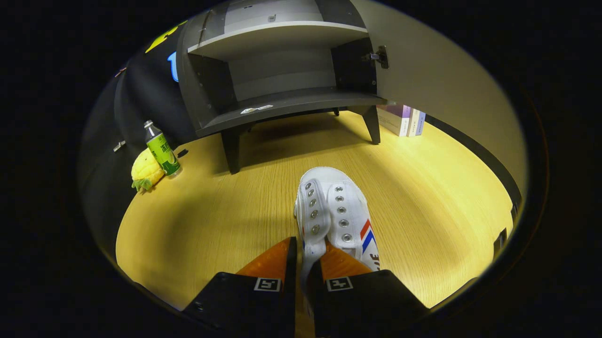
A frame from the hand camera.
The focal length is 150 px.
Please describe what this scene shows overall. A gripper with black and orange fingers reaches over a light wood-grain surface toward a white object with rows of eyelets and red and blue stripes. Behind it stands a dark cabinet on short legs with an open compartment. A green container and a yellow item sit off to the left.
Can you see whether pixel [225, 182] or pixel [299, 80] is farther from the camera? pixel [299, 80]
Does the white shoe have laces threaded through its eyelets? No, it's unlaced
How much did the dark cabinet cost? The photo can't tell me what the cabinet cost.
Need to know the nearer one: the white shoe at pixel [336, 214] or the wooden table at pixel [423, 197]. the white shoe
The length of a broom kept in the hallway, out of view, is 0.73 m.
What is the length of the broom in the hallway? 0.73 m
In this picture, how far from the camera is pixel [236, 232], in millimetres? 181 mm
